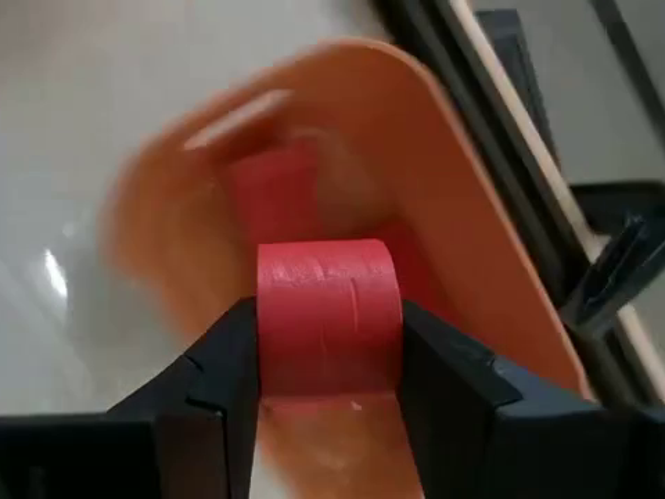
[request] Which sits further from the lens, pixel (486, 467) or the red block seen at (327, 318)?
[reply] the red block seen at (327, 318)
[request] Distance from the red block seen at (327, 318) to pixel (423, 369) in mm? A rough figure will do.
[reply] 20mm
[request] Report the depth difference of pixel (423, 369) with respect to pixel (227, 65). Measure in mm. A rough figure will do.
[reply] -95mm
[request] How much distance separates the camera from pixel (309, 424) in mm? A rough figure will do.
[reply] 179mm
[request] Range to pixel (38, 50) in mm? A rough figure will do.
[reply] 156mm
